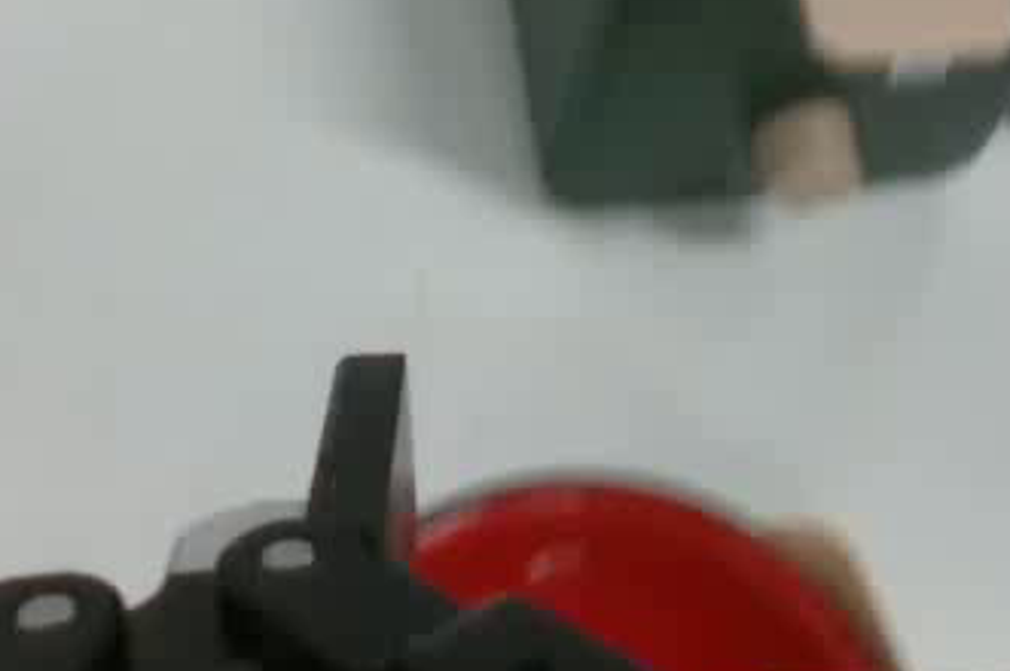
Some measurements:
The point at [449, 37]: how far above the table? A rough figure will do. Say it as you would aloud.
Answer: zero millimetres
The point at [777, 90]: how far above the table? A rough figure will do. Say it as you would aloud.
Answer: seventy-three millimetres
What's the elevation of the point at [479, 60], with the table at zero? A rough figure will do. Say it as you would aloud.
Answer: zero millimetres
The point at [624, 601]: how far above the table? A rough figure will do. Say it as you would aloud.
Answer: forty-nine millimetres
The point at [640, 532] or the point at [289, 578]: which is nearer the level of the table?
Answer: the point at [640, 532]
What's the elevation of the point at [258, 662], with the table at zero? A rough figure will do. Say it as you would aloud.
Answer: three hundred fifty-six millimetres
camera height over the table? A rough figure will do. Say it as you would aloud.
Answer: four hundred eighty-seven millimetres
